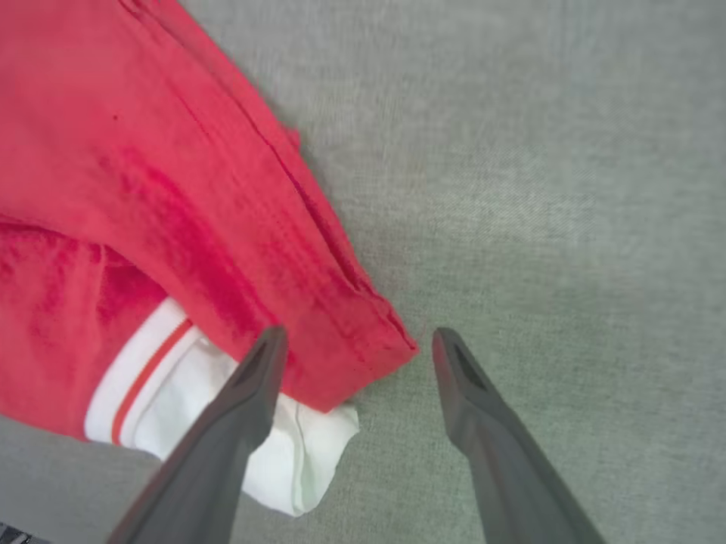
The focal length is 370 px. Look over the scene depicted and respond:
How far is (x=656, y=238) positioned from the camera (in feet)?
0.471

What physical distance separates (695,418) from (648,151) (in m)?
0.103

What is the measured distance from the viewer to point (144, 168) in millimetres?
149

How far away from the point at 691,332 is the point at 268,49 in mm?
204

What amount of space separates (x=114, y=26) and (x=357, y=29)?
105mm

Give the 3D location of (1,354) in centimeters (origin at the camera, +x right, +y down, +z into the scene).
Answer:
(-15.1, 3.5, 14.8)

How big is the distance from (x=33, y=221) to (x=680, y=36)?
27.3cm

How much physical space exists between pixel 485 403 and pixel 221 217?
0.370ft

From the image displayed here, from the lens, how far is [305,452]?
0.129 m

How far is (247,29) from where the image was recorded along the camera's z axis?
0.160 meters

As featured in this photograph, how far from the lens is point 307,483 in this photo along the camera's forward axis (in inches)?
5.01

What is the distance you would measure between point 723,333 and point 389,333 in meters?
0.126

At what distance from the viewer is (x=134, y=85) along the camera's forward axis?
0.495 ft

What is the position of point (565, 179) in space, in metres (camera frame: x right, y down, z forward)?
(0.078, -0.036, 0.146)

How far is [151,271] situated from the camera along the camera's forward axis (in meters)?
0.135

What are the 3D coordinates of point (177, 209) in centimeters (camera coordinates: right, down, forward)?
(-7.3, -2.5, 14.6)

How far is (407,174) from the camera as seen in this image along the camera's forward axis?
0.499 feet

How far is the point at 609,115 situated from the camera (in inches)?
5.75
